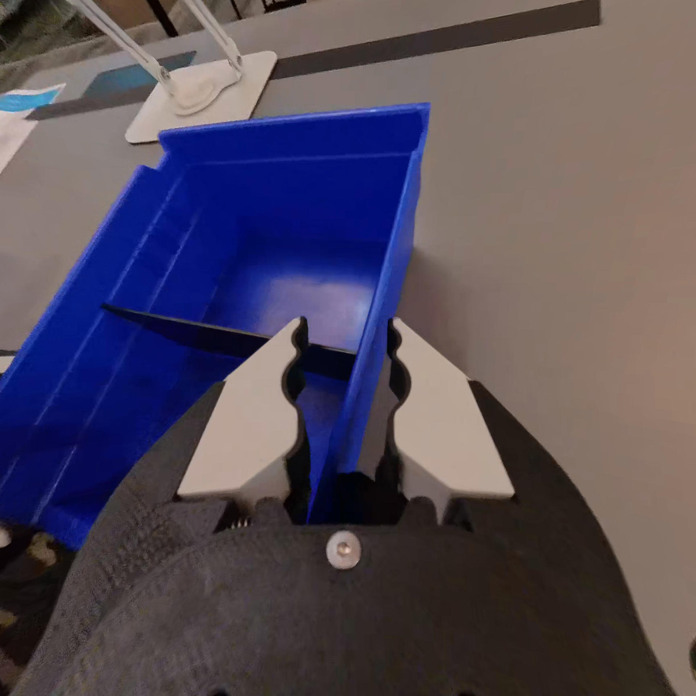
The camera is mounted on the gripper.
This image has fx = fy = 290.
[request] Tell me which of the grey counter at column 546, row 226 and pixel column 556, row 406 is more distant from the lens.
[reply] grey counter at column 546, row 226
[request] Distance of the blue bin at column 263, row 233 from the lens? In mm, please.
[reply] 295
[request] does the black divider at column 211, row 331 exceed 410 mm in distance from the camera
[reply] nope
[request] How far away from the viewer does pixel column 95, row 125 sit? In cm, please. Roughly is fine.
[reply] 50
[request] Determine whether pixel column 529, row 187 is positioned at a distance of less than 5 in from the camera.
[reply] nope
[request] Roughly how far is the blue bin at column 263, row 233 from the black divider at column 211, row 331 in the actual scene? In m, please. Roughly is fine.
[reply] 0.15
